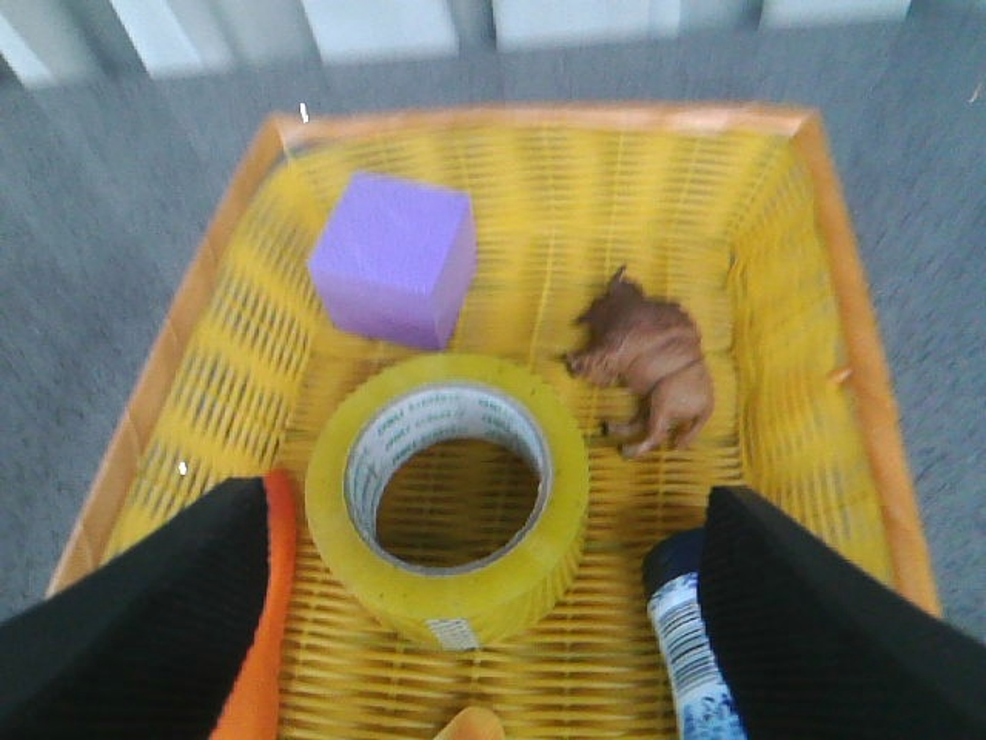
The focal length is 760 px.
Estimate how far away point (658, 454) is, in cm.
34.1
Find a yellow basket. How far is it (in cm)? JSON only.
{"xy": [717, 199], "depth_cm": 39.4}
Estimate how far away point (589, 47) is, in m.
0.518
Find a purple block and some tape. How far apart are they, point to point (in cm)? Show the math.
Purple block: pixel (392, 265), depth ≈ 34.1 cm
Tape: pixel (433, 400), depth ≈ 32.6 cm
Difference in the image plane ≈ 6.3 cm
Depth difference = 34.1 − 32.6 = 1.5 cm
Distance = √(difference in the image plane² + depth difference²) = √(6.3² + 1.5²) = 6.5 cm
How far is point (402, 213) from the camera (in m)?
0.356
